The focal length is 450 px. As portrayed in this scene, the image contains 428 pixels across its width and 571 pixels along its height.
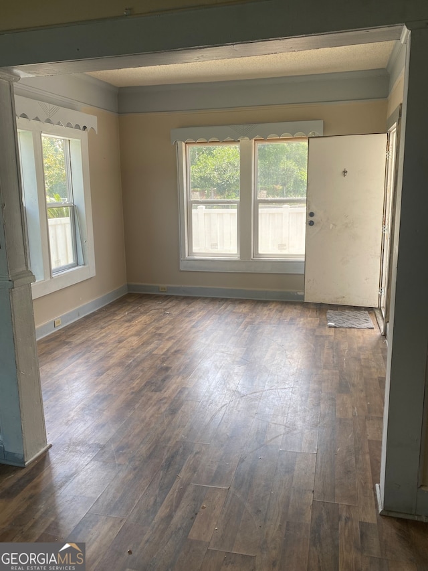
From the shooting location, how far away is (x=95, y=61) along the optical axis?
6.91ft

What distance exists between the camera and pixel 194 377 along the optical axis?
358 centimetres

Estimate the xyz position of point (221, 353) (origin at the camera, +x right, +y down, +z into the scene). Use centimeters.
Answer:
(7, 61, 410)

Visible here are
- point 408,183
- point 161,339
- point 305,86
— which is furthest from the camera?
point 305,86

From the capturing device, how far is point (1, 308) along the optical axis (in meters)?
2.34

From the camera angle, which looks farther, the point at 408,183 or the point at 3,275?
the point at 3,275

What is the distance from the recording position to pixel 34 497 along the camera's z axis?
7.27 ft

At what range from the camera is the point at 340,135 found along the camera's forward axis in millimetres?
5188

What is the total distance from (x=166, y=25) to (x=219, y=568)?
2.23 meters

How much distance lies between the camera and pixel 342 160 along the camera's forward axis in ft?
16.9

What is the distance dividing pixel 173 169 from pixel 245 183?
97 centimetres

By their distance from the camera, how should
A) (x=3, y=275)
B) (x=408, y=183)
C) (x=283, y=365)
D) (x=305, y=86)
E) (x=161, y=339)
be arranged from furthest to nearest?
(x=305, y=86)
(x=161, y=339)
(x=283, y=365)
(x=3, y=275)
(x=408, y=183)

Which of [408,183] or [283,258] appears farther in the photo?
[283,258]

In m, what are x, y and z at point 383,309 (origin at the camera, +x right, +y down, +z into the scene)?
(1.86, 0.26, 4.99)

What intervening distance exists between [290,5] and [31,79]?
3.21 m

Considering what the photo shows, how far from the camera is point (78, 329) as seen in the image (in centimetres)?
486

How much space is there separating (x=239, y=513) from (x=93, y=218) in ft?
13.6

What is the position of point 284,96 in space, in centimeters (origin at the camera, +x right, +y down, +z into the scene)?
(84, -225, 542)

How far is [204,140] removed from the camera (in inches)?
226

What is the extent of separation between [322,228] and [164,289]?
2294 millimetres

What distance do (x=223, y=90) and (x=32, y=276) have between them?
4.04 m

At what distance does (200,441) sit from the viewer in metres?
2.68

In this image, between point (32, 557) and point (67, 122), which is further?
point (67, 122)
